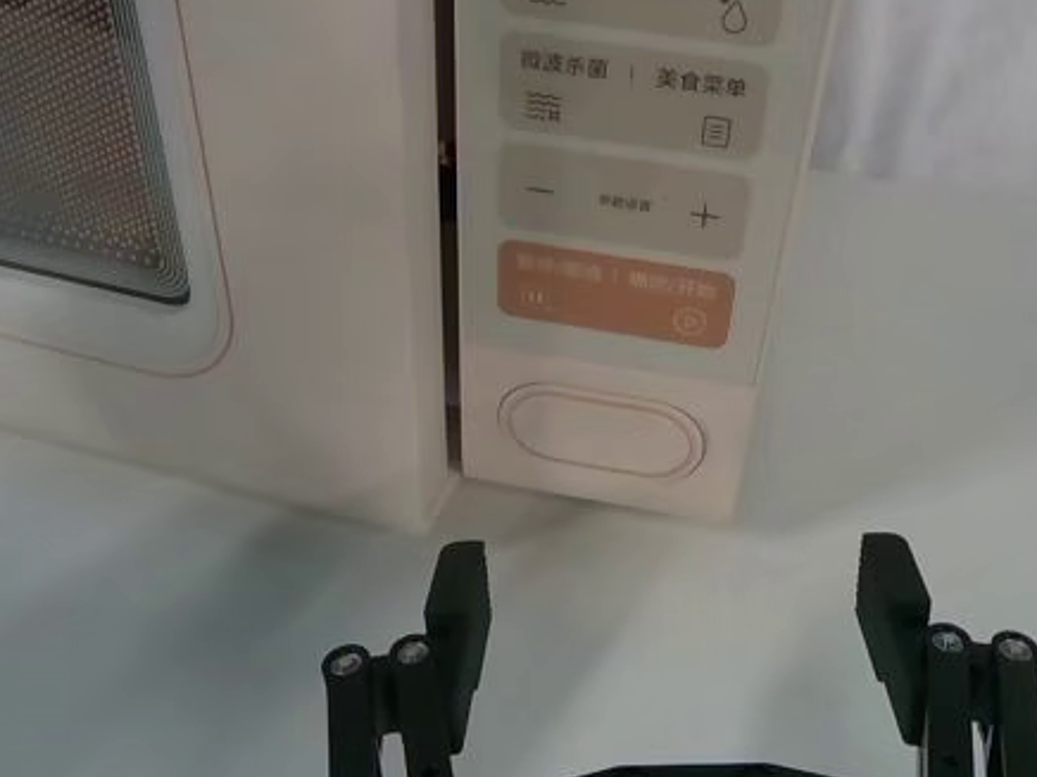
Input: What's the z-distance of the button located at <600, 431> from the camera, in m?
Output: 0.261m
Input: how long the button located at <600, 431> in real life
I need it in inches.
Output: 2.2in
